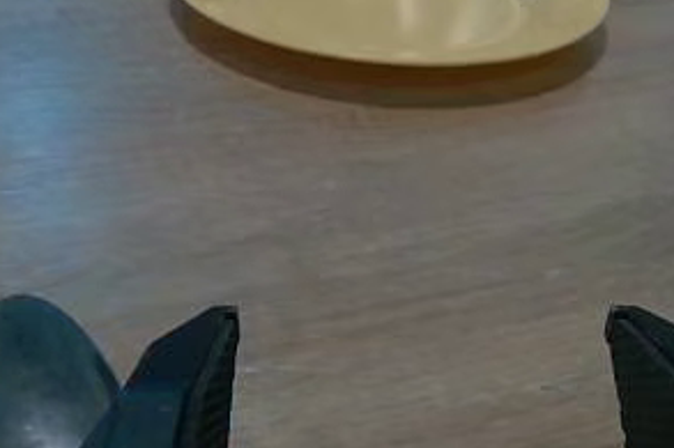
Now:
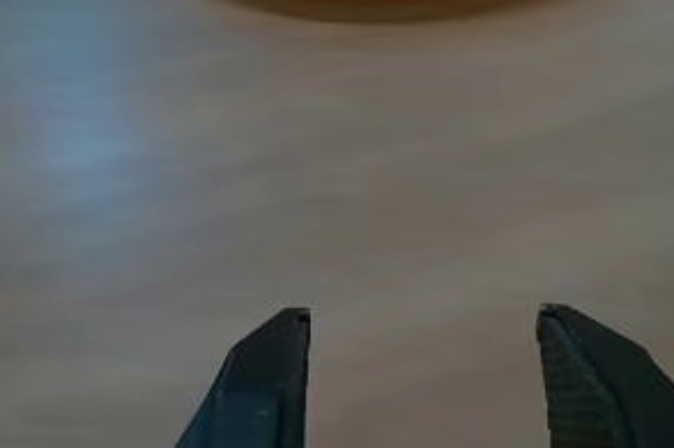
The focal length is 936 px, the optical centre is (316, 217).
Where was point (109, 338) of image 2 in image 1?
hidden
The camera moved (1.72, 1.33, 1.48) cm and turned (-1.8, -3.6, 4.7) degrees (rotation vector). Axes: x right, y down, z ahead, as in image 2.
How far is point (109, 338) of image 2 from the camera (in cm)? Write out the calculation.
In image 1: hidden, so can't triangulate
Depth: about 20.3 cm
